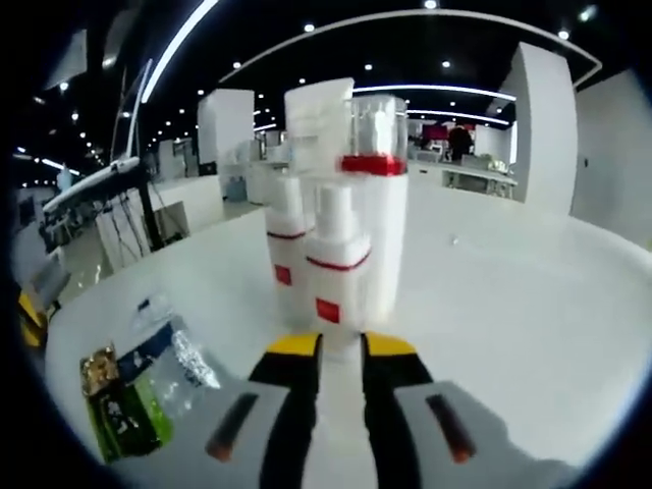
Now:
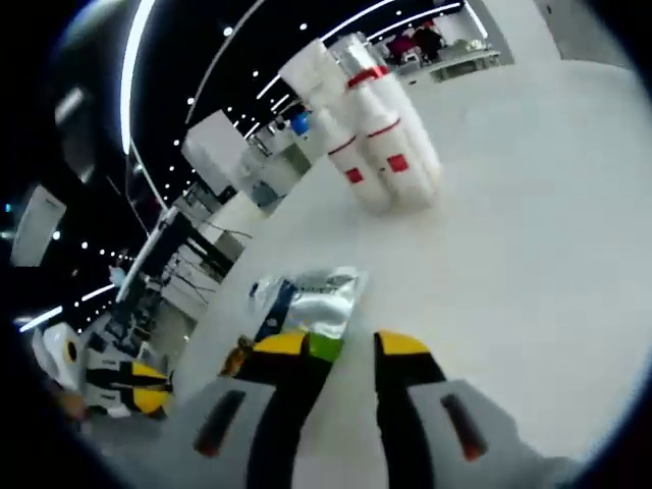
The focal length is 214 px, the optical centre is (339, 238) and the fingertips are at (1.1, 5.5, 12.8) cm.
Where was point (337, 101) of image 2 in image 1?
[323, 171]
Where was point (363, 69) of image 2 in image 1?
[373, 152]
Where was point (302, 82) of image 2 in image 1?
[298, 121]
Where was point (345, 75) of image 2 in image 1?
[349, 144]
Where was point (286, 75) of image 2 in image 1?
[289, 104]
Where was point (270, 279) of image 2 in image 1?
[162, 307]
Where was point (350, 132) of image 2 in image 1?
[308, 223]
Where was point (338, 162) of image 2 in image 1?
[273, 249]
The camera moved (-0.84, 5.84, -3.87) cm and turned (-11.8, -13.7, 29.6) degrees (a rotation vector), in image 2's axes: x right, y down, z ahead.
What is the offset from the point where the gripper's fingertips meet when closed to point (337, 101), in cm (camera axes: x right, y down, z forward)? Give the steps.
Same point in image 1: (323, 171)
Lens distortion: too large to triangulate
Estimated depth ~ 16.2 cm
Right of the camera ~ -0.1 cm
Down from the camera ~ -12.2 cm
From the fingertips = (right, down, depth) - fingertips = (-0.1, -12.2, 16.2) - (1.1, 5.5, 12.8) = (-1.2, -17.7, 3.4) cm
Is that point where the fingertips would close? no
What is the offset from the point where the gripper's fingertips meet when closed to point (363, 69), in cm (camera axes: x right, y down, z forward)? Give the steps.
Same point in image 1: (373, 152)
Lens distortion: too large to triangulate
Estimated depth ~ 13.4 cm
Right of the camera ~ 2.0 cm
Down from the camera ~ -13.9 cm
From the fingertips = (right, down, depth) - fingertips = (2.0, -13.9, 13.4) - (1.1, 5.5, 12.8) = (0.9, -19.4, 0.6) cm
Is that point where the fingertips would close? no
